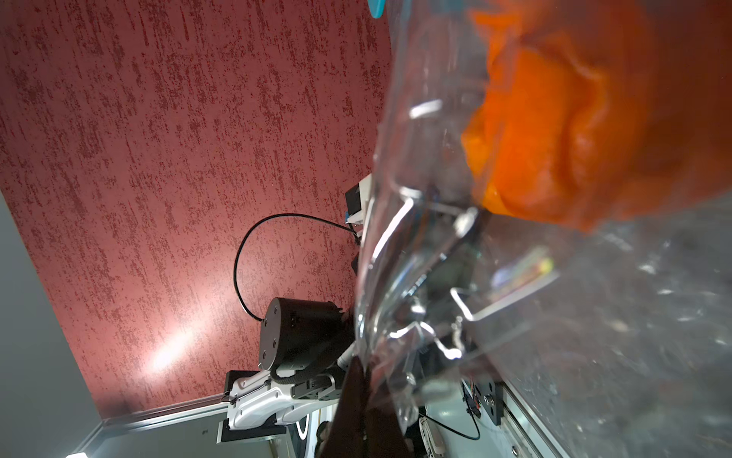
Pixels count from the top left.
Operator: quick q: the spot at (x=124, y=433) under 19 inches from the cam? Yes or no?
Robot: No
Operator: am i right that the spot at (x=265, y=389) is further from camera than the spot at (x=219, y=379)
Yes or no?
Robot: No
Operator: Need depth of the spot at (x=301, y=144) from the camera. Roughly is fine.
Robot: 25 inches
